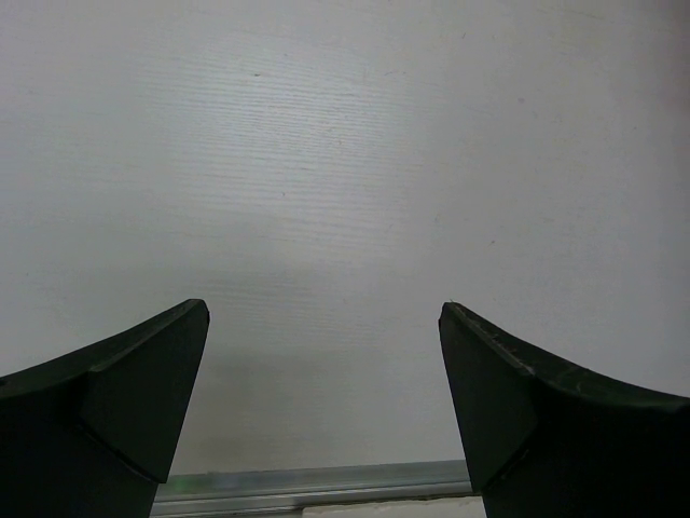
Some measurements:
Q1. Need the left-right offset of the metal rail near [313, 484] wrt the fingertips.
A1. 1.3 centimeters left.

Q2. How far does the metal rail near [313, 484] lie from the point of view of this shot?
A2. Approx. 33.6 centimeters.

